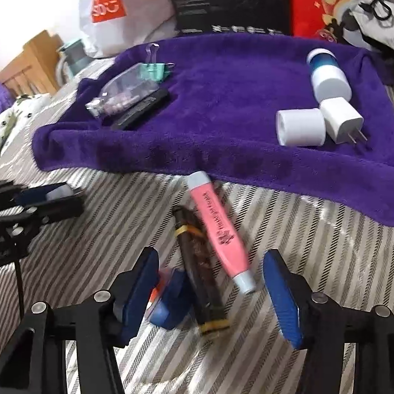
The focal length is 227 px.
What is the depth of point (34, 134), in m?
0.194
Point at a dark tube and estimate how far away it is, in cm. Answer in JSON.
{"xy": [199, 276], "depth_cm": 11.3}
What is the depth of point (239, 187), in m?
0.159
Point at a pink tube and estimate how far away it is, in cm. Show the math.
Position in the image: (218, 232)
Edge pixels: (209, 239), (234, 226)
Size in pixels = sqrt((234 - 209)**2 + (239 - 226)**2) = 28 px
True size ~ 1.6 cm
Distance = focal length * true size / size in pixels = 227 * 1.6 / 28 = 13.0 cm
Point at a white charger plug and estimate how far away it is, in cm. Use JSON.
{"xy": [341, 120], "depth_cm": 14.0}
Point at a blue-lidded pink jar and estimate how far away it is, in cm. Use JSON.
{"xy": [170, 302], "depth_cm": 10.7}
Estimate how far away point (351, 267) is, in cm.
11.5
